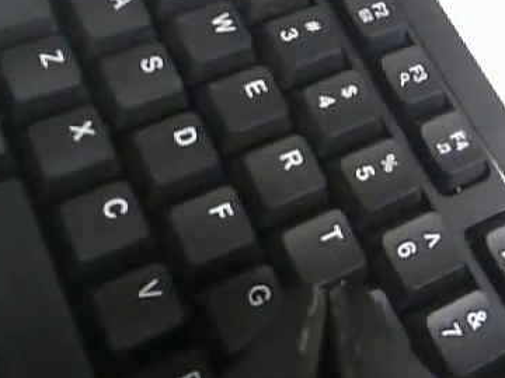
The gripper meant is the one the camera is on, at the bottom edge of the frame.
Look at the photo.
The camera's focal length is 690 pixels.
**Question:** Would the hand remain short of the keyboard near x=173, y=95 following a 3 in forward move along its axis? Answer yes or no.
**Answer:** no

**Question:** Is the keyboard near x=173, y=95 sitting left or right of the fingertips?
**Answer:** left

